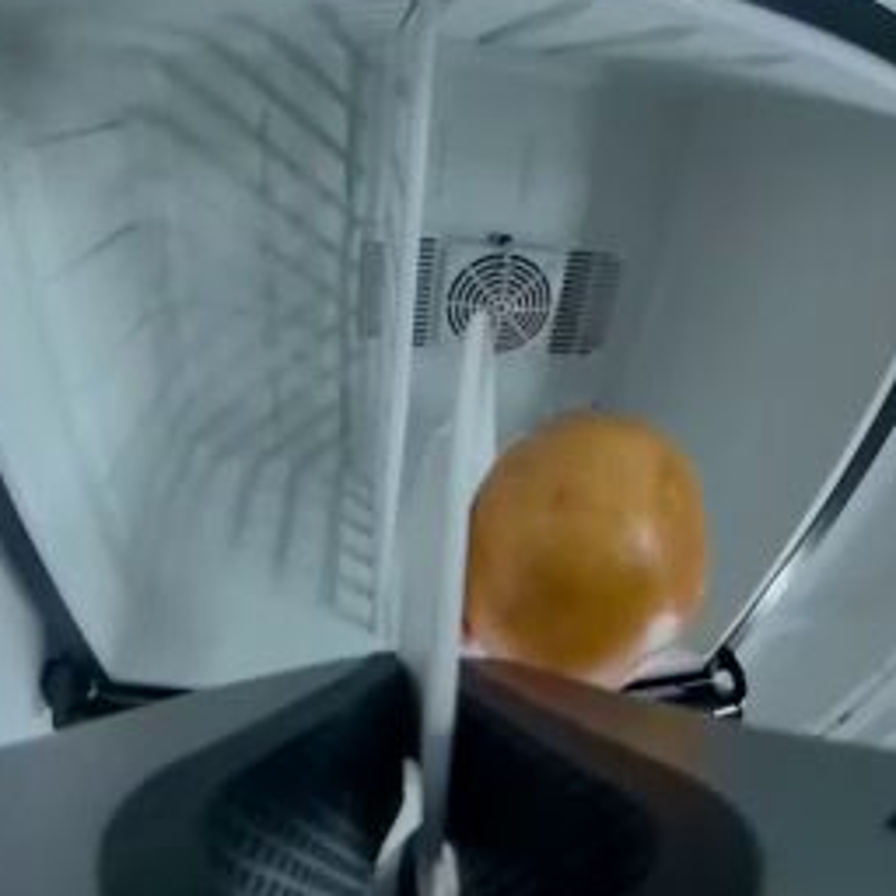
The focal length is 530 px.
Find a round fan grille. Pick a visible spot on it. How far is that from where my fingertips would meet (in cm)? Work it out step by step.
Where the fingertips would meet: at (459, 640), depth ≈ 11.0 cm
Round fan grille: at (505, 285), depth ≈ 38.7 cm
Ahead = object depth - fingertip depth = 38.7 - 11.0 = 27.7 cm
Right of the fingertips ≈ 5.4 cm
Down from the fingertips ≈ -13.8 cm
Distance = √(ahead² + right² + down²) = √(27.7² + 5.4² + (-13.8)²) = 31.4 cm
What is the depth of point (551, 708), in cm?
8.0
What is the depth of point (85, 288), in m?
0.26
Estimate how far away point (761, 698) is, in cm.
190.7
